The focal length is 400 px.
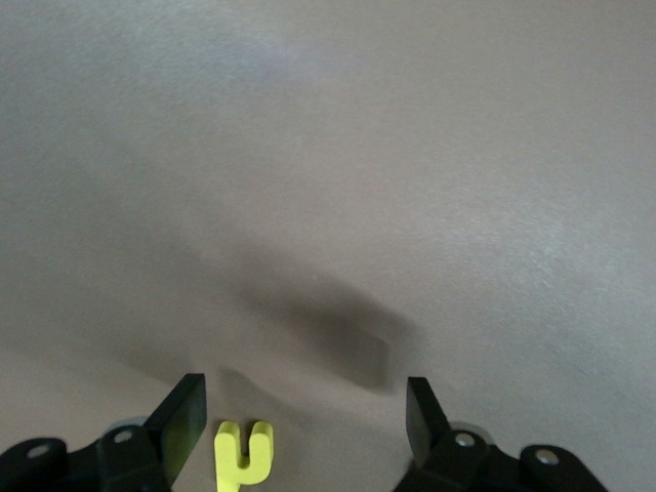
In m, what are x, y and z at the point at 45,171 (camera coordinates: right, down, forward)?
(-0.107, -0.030, 0.148)

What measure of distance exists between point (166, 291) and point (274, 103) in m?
0.084

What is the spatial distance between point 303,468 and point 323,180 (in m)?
0.125

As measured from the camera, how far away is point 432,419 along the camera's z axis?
12.1 cm

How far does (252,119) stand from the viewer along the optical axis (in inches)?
5.67

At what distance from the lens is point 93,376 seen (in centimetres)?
16.5

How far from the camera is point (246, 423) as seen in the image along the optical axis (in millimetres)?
169

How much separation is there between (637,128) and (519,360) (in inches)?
3.86

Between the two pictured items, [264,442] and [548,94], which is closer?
[548,94]

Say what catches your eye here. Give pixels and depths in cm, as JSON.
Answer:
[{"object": "yellow lowercase letter", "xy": [245, 474], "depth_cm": 16.6}]

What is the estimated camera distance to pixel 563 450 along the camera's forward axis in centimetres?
10.0

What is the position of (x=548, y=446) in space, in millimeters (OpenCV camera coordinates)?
(56, 51, 102)

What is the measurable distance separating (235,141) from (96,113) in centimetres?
5.1

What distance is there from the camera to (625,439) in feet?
0.557

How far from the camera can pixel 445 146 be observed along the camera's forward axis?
14.6cm

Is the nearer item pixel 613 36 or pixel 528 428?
pixel 613 36

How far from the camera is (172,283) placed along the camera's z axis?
15.7cm

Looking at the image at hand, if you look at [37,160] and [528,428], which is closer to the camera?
[37,160]
